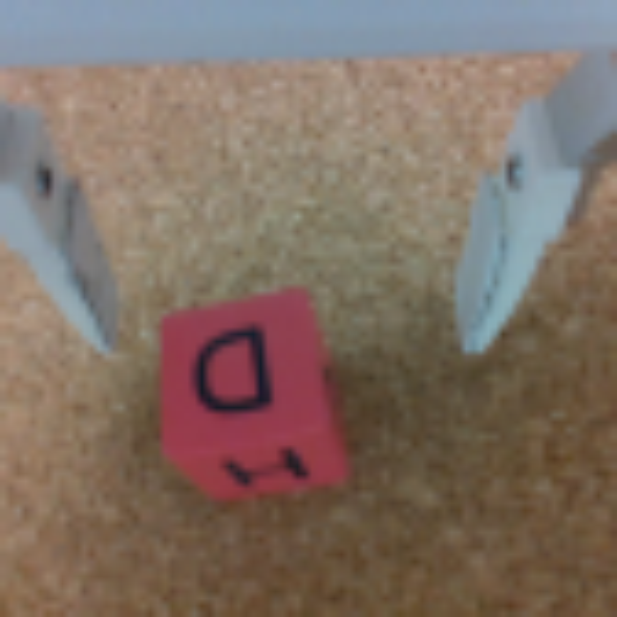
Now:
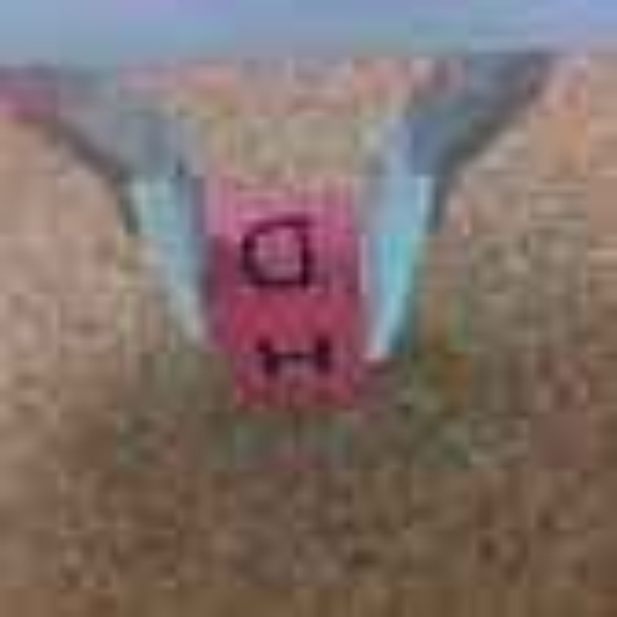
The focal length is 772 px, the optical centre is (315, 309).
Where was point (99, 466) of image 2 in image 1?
[87, 562]
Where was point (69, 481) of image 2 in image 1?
[58, 577]
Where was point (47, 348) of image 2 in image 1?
[41, 433]
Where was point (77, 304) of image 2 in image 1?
[71, 385]
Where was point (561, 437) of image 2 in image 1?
[566, 538]
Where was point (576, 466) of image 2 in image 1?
[581, 572]
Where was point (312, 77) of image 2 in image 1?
[313, 133]
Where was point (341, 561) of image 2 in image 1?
out of view
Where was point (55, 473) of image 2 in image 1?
[44, 569]
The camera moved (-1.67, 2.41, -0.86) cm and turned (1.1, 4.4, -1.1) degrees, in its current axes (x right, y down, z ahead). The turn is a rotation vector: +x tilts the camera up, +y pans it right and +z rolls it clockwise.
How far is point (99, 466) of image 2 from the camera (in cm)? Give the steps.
Match in image 1: (87, 562)
Lens distortion: small
Without the rotation = (87, 562) rotated by (-1.1, -4.4, 1.1) degrees = (14, 580)
Shift in y = 580 - 466 = 114 px
Pixels from centre = 580 - 309 = 271 px
Depth = (focal length * move down - pixels from centre * move ahead) / shift = (772 * 2.41 - 271 * (-0.86)) / 114 = (1860.52 - (-233.06)) / 114 = 2093.58 / 114 = 18.4 cm
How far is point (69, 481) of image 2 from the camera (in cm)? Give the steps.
Match in image 1: (58, 577)
Lens distortion: small
Without the rotation = (58, 577) rotated by (-1.1, -4.4, 1.1) degrees = (-17, 596)
Shift in y = 596 - 481 = 115 px
Pixels from centre = 596 - 309 = 287 px
Depth = (focal length * move down - pixels from centre * move ahead) / shift = (772 * 2.41 - 287 * (-0.86)) / 115 = (1860.52 - (-246.82)) / 115 = 2107.34 / 115 = 18.3 cm
